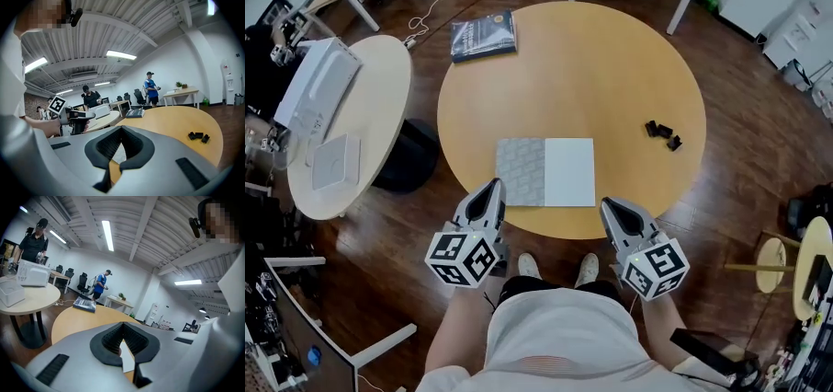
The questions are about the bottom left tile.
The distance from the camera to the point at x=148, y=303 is 275 centimeters.
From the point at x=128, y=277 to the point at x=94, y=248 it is 264 centimeters.
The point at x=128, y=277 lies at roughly 284 centimeters from the camera.
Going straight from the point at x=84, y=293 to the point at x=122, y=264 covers 245 centimeters.
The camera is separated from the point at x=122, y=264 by 278 centimeters.
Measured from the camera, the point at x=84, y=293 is 274 centimeters away.
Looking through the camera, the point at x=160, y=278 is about 272 centimeters away.
